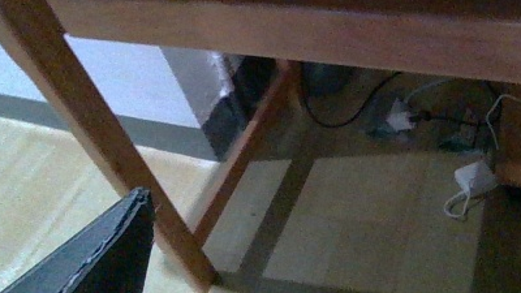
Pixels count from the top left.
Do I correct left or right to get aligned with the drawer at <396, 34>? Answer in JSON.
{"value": "right"}
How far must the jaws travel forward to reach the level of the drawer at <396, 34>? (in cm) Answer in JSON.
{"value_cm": 21.3}
